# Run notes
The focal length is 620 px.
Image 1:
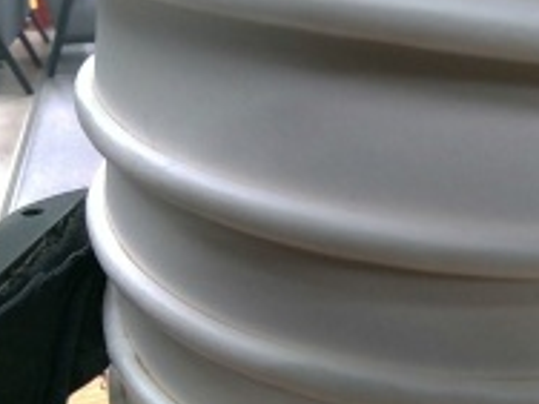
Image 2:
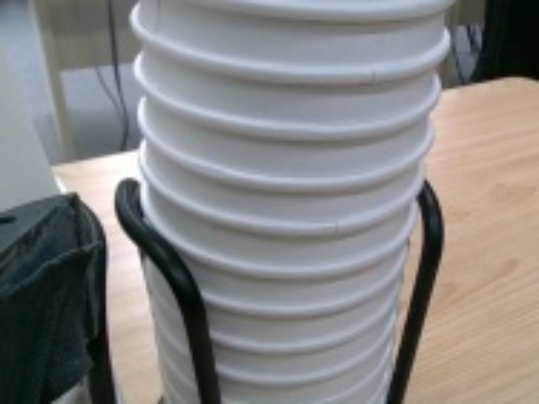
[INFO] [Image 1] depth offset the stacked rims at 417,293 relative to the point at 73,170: -2.27 m
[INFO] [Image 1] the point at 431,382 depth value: 0.05 m
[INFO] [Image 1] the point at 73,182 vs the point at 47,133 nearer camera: the point at 73,182
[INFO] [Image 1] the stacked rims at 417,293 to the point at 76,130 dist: 2.79 m
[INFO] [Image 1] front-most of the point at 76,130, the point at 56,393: the point at 56,393
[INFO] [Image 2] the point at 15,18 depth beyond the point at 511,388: 2.74 m
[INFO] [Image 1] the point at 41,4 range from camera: 3.68 m
